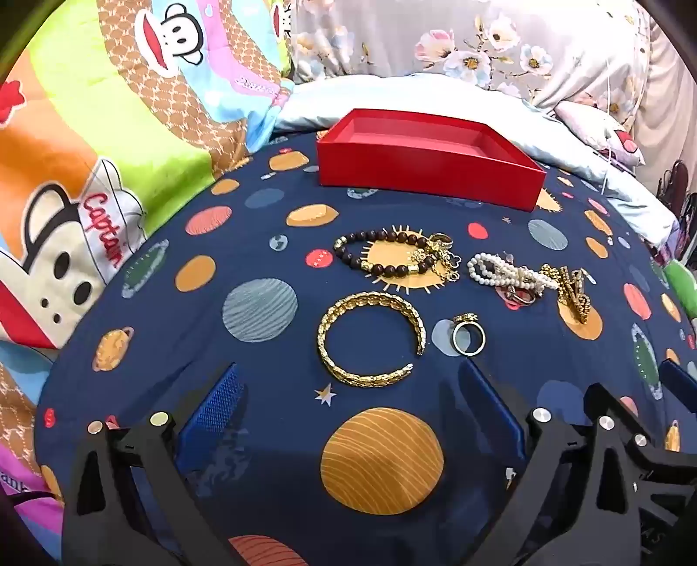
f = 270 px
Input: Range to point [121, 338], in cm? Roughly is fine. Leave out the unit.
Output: 14
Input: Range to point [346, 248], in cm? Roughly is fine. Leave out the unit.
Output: 20
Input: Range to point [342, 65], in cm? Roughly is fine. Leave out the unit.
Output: 91
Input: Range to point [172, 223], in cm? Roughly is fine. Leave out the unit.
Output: 24
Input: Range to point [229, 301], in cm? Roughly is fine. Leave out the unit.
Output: 16
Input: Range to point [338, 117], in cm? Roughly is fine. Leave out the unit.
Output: 42
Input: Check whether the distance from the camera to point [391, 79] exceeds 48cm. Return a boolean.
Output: true
